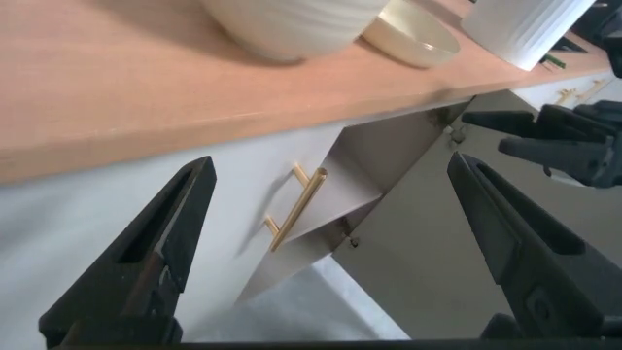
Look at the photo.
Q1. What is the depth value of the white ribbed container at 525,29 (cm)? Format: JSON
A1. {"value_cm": 47.4}

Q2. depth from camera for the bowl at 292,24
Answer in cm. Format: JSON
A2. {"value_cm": 18.7}

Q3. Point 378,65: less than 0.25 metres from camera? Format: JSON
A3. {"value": false}

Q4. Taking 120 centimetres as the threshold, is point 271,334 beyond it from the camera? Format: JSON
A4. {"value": false}

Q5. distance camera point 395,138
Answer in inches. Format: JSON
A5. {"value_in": 28.2}

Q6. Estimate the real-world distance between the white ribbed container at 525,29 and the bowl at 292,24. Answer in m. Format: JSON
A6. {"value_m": 0.461}

